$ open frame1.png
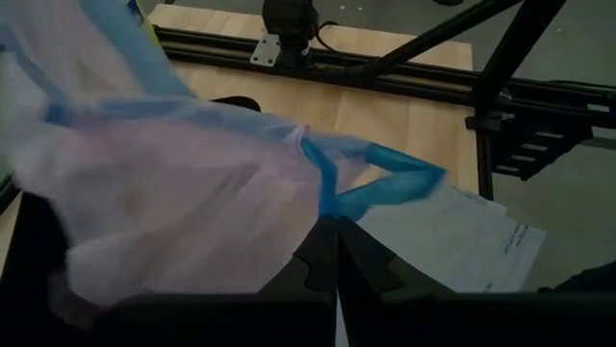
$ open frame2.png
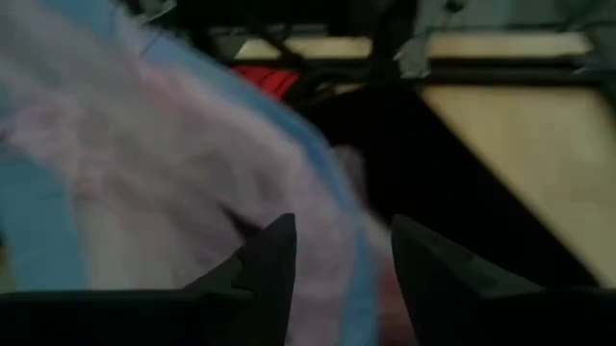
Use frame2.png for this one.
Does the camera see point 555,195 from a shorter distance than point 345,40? Yep
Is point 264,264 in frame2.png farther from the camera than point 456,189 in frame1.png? Nope
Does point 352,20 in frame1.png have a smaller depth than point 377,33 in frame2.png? Nope
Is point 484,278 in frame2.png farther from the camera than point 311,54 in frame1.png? Nope
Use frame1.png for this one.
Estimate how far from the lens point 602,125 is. 55.6 centimeters
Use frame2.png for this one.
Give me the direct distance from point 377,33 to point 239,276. 58.3 centimeters
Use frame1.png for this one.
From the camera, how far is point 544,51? 197.7 centimeters
